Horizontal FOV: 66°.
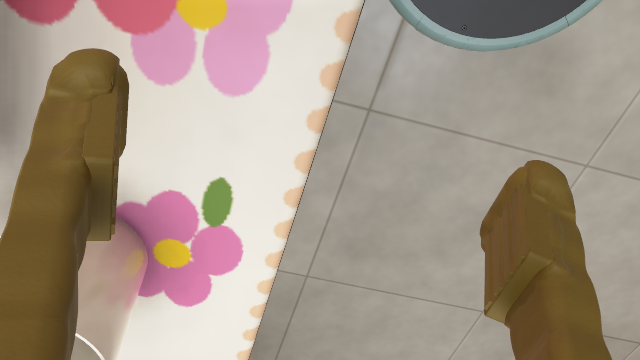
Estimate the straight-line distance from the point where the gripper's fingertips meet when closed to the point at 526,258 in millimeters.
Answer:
58

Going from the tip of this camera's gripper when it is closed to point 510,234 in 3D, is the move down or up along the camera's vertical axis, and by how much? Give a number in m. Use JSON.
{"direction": "down", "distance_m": 0.021}

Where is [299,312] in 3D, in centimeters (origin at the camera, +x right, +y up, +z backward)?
(-6.2, -40.3, -151.0)

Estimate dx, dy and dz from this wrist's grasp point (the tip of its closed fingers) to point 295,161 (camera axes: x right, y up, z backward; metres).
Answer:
(-0.015, 0.004, -0.162)

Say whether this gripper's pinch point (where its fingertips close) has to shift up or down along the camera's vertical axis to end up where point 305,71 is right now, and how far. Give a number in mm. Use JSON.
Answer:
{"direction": "up", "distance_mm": 50}

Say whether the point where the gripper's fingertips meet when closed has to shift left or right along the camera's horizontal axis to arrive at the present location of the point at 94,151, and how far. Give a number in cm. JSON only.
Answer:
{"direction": "left", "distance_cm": 4.3}

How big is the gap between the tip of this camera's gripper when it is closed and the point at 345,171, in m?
1.075

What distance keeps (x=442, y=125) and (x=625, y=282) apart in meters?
0.785

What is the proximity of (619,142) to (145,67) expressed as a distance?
1192 mm

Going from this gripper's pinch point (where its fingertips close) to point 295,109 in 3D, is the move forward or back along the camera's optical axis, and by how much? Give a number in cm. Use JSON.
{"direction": "forward", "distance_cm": 14.2}

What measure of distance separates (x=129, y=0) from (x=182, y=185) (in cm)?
11.2

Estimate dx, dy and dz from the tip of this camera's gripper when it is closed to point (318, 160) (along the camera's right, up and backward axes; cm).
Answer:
(-0.4, 3.9, -105.6)

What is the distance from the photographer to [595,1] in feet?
2.554

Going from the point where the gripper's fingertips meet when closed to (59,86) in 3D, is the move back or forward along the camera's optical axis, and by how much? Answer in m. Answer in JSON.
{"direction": "back", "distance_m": 0.029}

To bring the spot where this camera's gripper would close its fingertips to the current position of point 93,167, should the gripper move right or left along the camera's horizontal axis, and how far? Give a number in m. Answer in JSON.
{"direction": "left", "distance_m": 0.042}

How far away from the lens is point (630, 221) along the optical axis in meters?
1.294

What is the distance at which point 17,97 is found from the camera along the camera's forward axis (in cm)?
27.4

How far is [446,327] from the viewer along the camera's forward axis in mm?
1546

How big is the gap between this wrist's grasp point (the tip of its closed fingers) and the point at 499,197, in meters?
0.050

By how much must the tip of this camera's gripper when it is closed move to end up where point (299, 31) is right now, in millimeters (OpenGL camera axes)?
(-11, 68, -116)
